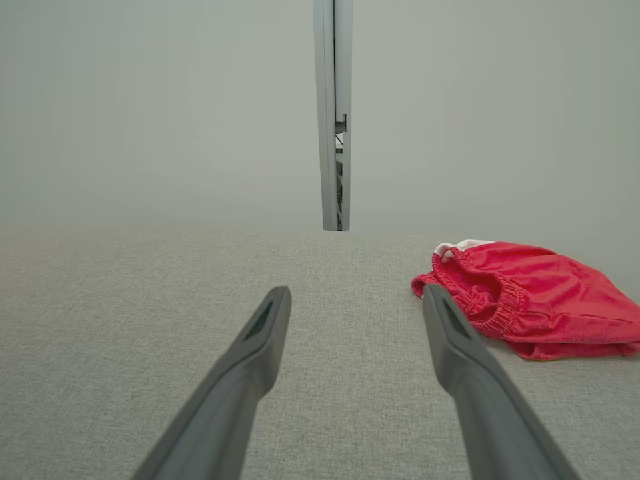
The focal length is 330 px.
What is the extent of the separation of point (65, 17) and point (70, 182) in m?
0.309

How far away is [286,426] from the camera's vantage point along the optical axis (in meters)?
0.205

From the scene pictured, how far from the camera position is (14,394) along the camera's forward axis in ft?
0.768

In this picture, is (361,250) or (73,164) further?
(73,164)

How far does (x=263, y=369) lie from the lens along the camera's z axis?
82 millimetres

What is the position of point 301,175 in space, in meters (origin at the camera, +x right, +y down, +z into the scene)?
(-0.034, -0.126, 0.638)

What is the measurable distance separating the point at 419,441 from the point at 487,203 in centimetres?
53.5

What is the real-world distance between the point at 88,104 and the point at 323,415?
28.18 inches

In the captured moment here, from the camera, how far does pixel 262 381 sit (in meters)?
0.082

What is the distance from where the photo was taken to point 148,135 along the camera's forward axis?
2.138 ft

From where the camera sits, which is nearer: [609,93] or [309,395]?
[309,395]

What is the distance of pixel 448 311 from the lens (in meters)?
0.091

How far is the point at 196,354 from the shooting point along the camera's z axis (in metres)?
0.258

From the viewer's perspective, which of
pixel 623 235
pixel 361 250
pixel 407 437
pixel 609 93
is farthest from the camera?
pixel 623 235

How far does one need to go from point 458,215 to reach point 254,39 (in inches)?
19.21

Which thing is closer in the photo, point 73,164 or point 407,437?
point 407,437

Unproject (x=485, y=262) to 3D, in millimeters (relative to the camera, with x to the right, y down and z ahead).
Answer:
(149, 20, 284)

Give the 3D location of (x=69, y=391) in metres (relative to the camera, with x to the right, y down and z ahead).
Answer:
(-0.171, 0.104, 0.234)

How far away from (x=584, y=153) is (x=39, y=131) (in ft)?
3.454

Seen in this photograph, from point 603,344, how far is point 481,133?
1.408 feet

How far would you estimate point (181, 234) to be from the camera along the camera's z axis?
1.447 feet

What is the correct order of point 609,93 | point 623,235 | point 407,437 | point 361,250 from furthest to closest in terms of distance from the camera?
point 623,235, point 609,93, point 361,250, point 407,437

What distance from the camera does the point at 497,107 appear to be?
0.545 m
